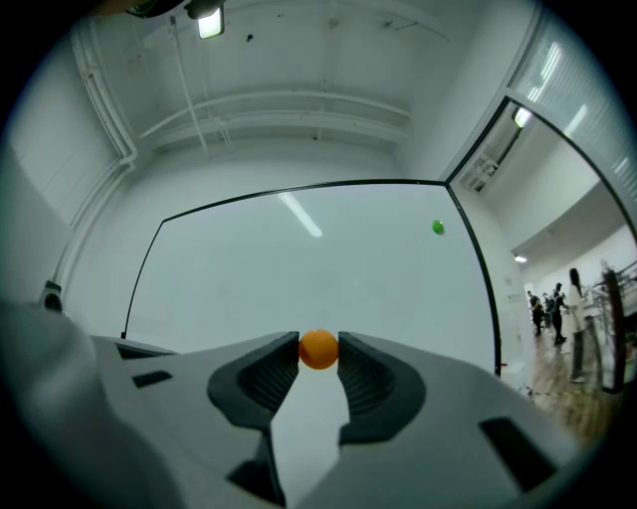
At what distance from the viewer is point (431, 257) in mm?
265

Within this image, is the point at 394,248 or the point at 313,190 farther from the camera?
the point at 313,190

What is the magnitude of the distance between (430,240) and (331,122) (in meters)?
1.889

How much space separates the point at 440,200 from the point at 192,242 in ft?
2.468

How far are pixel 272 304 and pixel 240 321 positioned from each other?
0.265 feet

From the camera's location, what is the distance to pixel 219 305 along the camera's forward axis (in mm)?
297

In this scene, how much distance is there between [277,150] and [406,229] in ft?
6.162

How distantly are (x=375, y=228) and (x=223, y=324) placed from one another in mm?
395

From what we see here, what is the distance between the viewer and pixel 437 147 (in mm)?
985

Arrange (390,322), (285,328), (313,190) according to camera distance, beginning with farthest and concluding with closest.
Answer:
(313,190), (285,328), (390,322)

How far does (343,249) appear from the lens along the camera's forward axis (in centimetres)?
30.8

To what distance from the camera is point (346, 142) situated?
1780 millimetres

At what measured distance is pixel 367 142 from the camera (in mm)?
1745

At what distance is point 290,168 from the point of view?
56.50 inches

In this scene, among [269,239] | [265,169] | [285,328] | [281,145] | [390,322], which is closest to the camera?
[390,322]

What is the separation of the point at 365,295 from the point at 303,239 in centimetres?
18.0

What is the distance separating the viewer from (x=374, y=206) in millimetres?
344

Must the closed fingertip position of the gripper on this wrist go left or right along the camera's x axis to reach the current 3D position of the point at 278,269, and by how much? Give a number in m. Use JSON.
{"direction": "left", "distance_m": 0.081}

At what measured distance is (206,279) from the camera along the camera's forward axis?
335 mm

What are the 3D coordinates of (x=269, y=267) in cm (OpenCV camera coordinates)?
(-11.0, 3.0, 31.8)

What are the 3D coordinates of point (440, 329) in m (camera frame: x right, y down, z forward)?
(0.213, 0.133, 0.206)

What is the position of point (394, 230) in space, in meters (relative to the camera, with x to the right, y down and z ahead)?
(0.164, -0.053, 0.307)

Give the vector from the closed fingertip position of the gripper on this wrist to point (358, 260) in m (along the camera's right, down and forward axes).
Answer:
(0.085, -0.040, 0.185)

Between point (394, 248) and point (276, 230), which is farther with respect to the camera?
point (276, 230)

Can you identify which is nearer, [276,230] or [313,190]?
[276,230]

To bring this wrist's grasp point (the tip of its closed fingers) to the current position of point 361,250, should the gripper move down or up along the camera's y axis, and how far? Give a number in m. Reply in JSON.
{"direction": "up", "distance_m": 0.062}

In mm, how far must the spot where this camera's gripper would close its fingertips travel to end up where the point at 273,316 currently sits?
195
